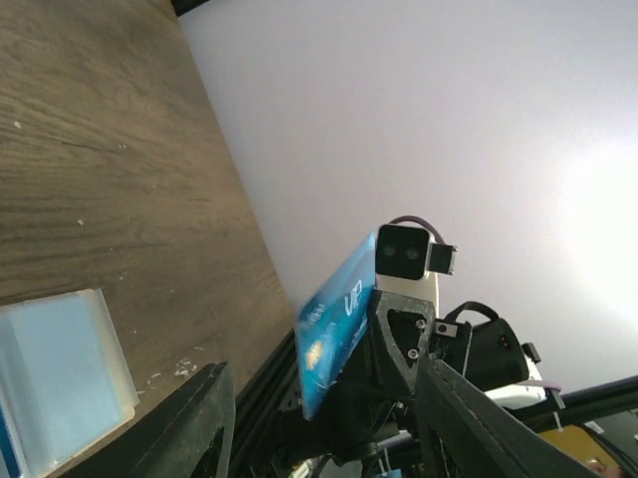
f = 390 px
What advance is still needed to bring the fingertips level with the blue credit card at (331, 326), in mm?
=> roughly 66 mm
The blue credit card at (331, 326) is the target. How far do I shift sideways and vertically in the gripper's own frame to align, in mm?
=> 3 mm right / 32 mm down
